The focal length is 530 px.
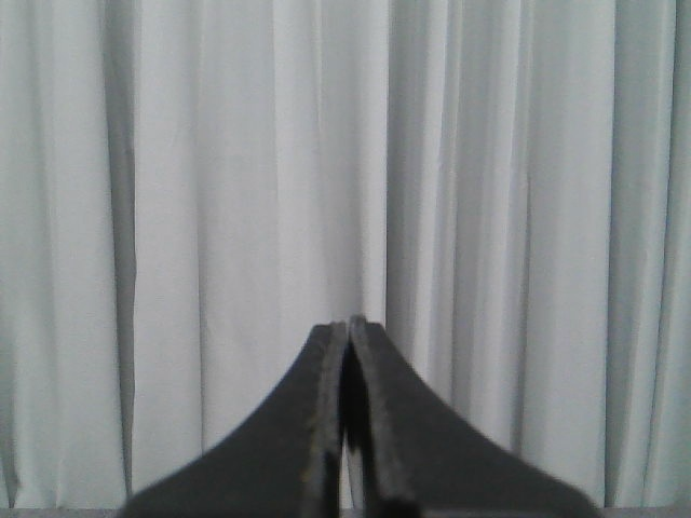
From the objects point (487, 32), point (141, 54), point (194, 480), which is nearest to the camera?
point (194, 480)

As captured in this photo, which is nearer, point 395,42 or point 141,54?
point 141,54

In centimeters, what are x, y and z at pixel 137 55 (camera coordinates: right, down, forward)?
(-25.7, -22.1, 65.8)

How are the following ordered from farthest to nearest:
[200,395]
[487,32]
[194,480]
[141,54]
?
[487,32] > [200,395] > [141,54] > [194,480]

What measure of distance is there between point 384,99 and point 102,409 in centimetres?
52.2

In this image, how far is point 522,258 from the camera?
2.483ft

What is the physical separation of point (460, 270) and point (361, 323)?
64.4 cm

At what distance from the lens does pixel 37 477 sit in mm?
663

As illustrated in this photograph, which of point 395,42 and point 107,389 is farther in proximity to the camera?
point 395,42

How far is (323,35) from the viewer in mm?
692

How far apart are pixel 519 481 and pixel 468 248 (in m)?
0.70

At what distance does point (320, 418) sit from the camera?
0.256 feet

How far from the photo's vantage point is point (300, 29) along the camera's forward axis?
0.67 meters

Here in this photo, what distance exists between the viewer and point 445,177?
71.8 centimetres

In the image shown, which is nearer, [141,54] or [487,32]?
[141,54]

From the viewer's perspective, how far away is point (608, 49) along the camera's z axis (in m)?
0.73

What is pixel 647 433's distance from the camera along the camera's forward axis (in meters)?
0.76

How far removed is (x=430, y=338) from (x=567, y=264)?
8.76 inches

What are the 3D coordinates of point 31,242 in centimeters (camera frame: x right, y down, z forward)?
(-39.2, 0.9, 66.5)

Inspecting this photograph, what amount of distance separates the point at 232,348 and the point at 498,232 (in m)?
0.39

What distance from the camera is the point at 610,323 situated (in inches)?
30.44

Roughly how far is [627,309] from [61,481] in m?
0.79

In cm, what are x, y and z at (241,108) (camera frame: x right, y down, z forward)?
(-13.7, -16.5, 68.9)
